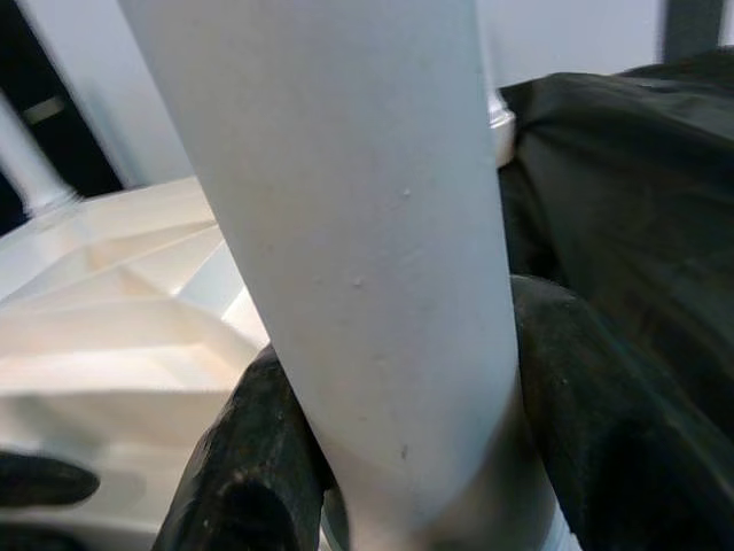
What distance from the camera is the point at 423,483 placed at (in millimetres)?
62

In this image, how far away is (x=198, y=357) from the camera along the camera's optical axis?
242 mm

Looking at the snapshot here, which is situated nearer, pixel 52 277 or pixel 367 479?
pixel 367 479

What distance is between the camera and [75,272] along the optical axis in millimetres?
351

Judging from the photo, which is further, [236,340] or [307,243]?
[236,340]

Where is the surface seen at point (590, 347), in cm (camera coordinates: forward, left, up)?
(6.1, -3.0, -1.0)

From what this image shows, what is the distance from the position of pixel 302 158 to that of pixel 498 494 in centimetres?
5.4

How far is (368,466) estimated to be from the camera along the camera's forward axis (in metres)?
0.06

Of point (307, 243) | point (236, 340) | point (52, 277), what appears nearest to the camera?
point (307, 243)

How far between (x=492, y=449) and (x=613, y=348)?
21 mm

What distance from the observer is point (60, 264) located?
0.35 m

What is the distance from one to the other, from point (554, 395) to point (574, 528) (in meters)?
0.02

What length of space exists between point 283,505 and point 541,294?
0.156ft

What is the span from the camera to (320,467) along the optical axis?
0.222ft

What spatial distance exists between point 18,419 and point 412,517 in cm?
23.5

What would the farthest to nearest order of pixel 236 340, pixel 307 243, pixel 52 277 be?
pixel 52 277 → pixel 236 340 → pixel 307 243

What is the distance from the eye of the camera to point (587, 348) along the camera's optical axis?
0.201 ft

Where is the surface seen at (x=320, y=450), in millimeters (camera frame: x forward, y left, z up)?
(68, 7, -26)

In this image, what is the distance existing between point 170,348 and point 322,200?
0.23 metres

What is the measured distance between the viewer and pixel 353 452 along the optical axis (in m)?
0.06

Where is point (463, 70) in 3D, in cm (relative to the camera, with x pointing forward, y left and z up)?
(5.1, -1.1, 2.2)

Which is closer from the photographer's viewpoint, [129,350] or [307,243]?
[307,243]

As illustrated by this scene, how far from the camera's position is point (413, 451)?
0.06 meters
